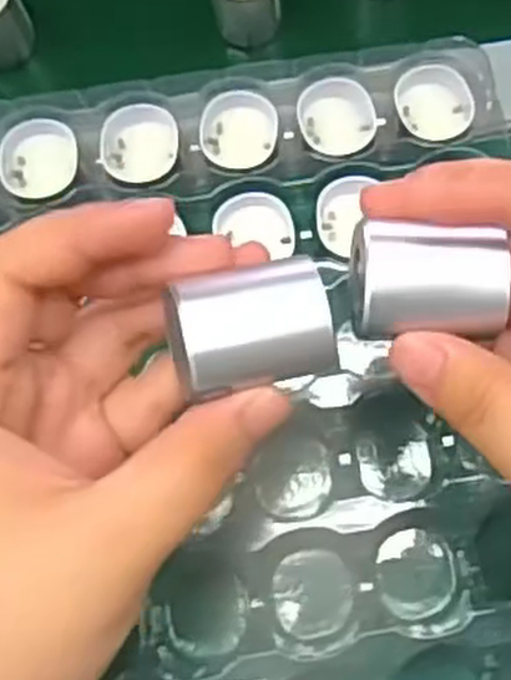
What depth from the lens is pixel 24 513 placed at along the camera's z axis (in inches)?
8.37

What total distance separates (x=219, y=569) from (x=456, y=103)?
0.192 meters

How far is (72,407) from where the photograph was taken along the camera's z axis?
25.0 cm

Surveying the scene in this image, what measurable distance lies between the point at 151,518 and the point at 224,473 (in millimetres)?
20

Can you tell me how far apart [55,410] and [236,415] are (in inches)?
1.87

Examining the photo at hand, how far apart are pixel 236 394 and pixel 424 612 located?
0.134 metres

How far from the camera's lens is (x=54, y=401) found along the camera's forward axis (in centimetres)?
24.5

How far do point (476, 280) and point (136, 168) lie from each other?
0.534 ft

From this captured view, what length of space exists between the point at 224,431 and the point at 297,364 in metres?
0.024

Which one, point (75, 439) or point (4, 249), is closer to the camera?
point (4, 249)

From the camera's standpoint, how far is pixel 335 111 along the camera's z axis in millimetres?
345

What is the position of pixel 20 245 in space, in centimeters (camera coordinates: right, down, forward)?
(-5.2, -2.1, 21.7)

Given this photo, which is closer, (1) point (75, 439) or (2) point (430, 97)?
(1) point (75, 439)

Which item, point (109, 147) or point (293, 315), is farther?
point (109, 147)

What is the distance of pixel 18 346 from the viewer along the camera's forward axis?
22.5 cm

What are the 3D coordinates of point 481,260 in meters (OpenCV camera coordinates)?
(0.055, -0.019, 0.224)

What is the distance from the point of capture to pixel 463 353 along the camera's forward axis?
224 millimetres

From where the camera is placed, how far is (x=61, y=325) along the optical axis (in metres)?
0.244

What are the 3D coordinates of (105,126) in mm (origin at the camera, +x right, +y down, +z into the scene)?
(-54, -77, 342)

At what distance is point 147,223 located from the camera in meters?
0.221

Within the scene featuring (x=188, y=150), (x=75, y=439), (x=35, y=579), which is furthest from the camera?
(x=188, y=150)

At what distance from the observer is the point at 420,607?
0.322 m

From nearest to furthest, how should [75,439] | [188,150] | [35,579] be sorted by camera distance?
[35,579]
[75,439]
[188,150]
